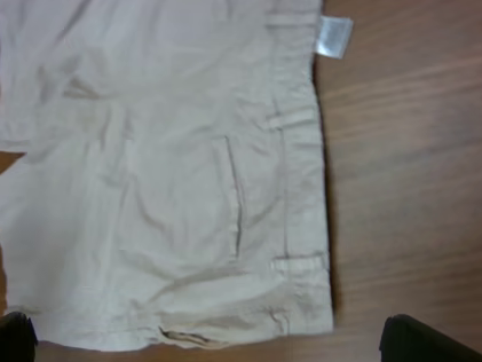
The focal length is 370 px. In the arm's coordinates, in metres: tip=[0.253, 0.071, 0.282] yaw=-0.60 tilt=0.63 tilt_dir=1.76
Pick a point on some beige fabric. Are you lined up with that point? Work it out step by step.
Beige fabric: pixel (156, 205)
Going straight down, the gripper lands at: (350, 235)
Error right in the image ≈ -0.229 m
Error up in the image ≈ 0.024 m
Image right, in the arm's axes = (cos(yaw), sin(yaw)) = (cos(-0.60), sin(-0.60)) = (0.825, -0.565)
Image up, in the arm's axes = (-sin(yaw), cos(yaw)) = (0.565, 0.825)
Move = error right × image right + error up × image up = -0.229 × (0.825, -0.565) + 0.024 × (0.565, 0.825) = (-0.175, 0.149) m
Target = tip + move = (0.253, 0.071) + (-0.175, 0.149) = (0.078, 0.220) m
Distance to move = √((-0.175)² + 0.149²) = 0.230 m
Lined up (within 0.02 m)? 0.230 ≥ 0.02, so no
